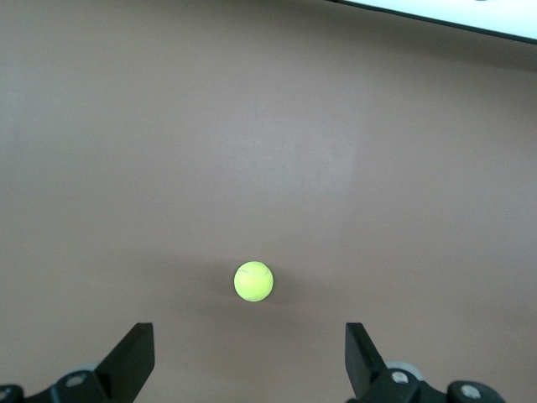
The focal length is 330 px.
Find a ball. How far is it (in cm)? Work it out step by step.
Position in the image: (253, 281)
Edge pixels: (233, 281), (273, 281)
Span in the image = 273 - 233 = 40 px
Real span ≈ 6.8 cm
Distance from the camera = focal length · real span / span in the image = 330 · 6.8 / 40 = 56.1 cm
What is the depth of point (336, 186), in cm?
56.5
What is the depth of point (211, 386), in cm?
58.1
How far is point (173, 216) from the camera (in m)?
0.56
